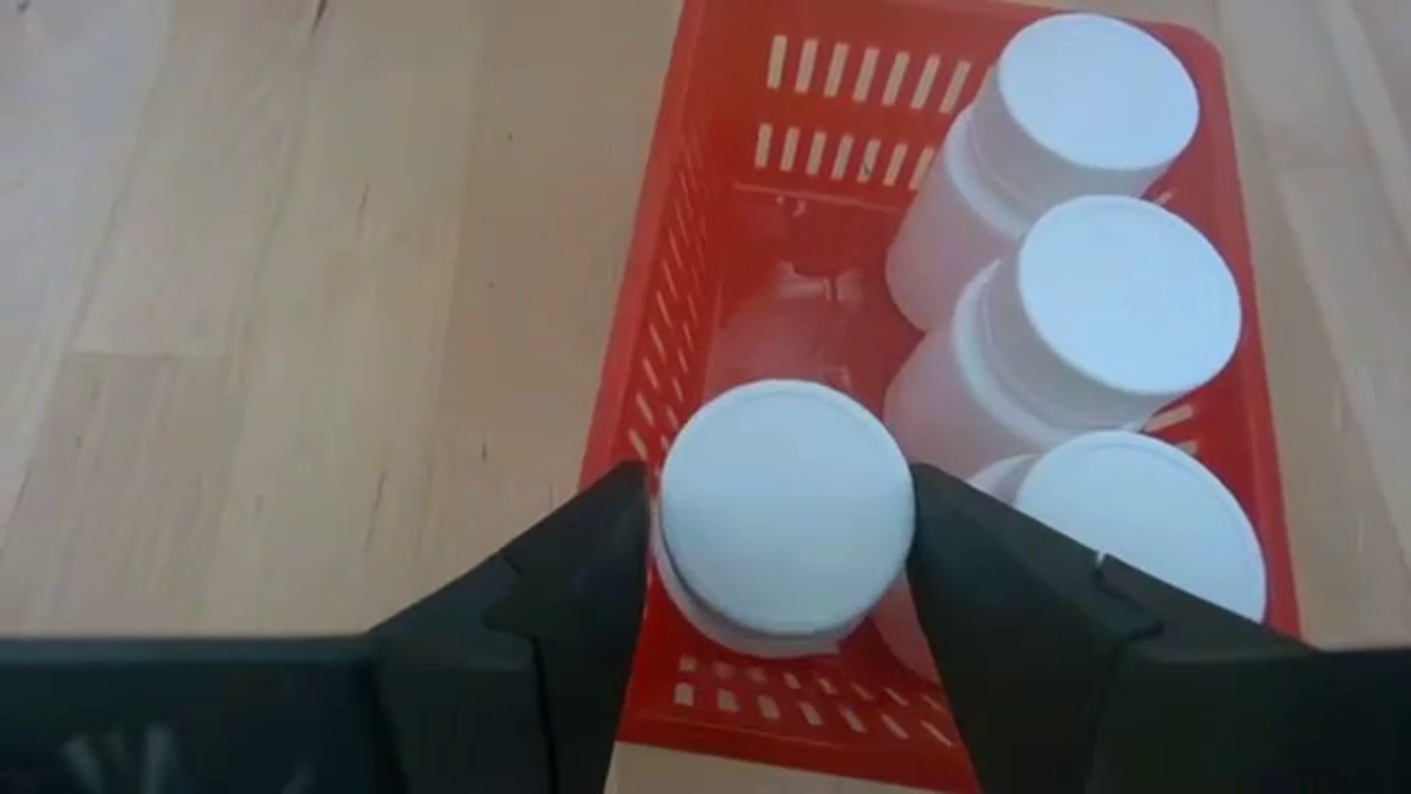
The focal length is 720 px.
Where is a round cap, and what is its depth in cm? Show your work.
Location: (785, 475)
Edge pixels: (660, 508), (913, 508)
Apparent span = 913 − 660 = 253 px
Physical span ≈ 3.4 cm
Depth = focal length × physical span / apparent span = 720 × 3.4 / 253 = 9.7 cm
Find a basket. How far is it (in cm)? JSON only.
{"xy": [821, 87], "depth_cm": 17.1}
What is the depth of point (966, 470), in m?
0.127
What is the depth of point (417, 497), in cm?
15.9
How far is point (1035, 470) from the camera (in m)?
0.098
